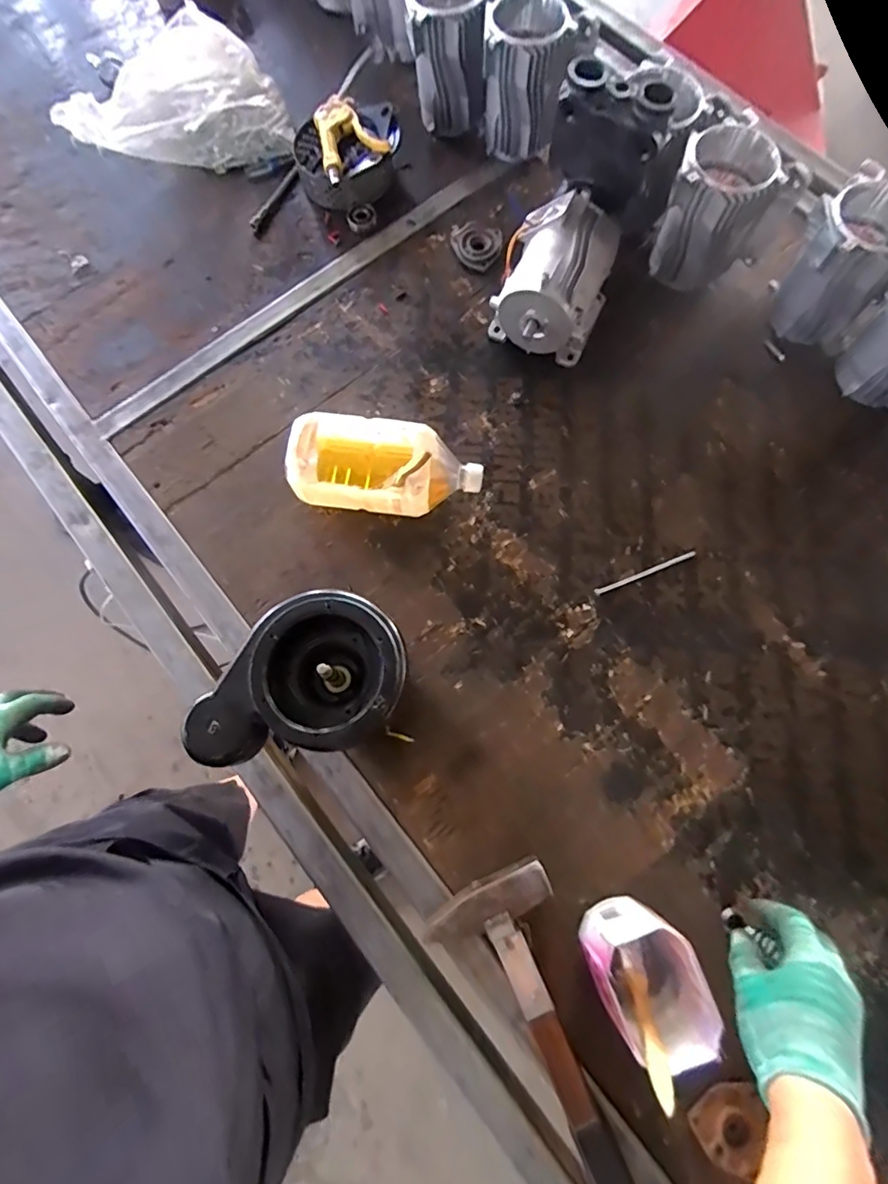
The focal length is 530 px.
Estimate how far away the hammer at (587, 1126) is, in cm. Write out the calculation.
Edge pixels: (508, 866), (598, 1183)
Physical size parallel to the image plane ~ 29.0 cm
Size in the image = sqrt((598 - 508)**2 + (1183 - 866)**2) = 330 px
Distance from the camera = focal length * physical size / size in the image = 530 * 29.0 / 330 = 46.6 cm
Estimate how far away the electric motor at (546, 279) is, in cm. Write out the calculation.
Edge pixels: (587, 193), (528, 353)
Physical size parallel to the image plane ~ 20.5 cm
Size in the image = sqrt((587 - 528)**2 + (353 - 193)**2) = 171 px
Distance from the camera = focal length * physical size / size in the image = 530 * 20.5 / 171 = 63.5 cm
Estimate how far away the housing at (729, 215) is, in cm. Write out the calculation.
Edge pixels: (764, 131), (669, 289)
Physical size parallel to the image plane ~ 22.4 cm
Size in the image = sqrt((764 - 669)**2 + (289 - 131)**2) = 184 px
Distance from the camera = focal length * physical size / size in the image = 530 * 22.4 / 184 = 64.5 cm
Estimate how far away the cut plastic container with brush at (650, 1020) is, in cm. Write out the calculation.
Edge pixels: (604, 899), (697, 1069)
Physical size parallel to the image plane ~ 16.5 cm
Size in the image = sqrt((697 - 604)**2 + (1069 - 899)**2) = 194 px
Distance from the camera = focal length * physical size / size in the image = 530 * 16.5 / 194 = 45.1 cm
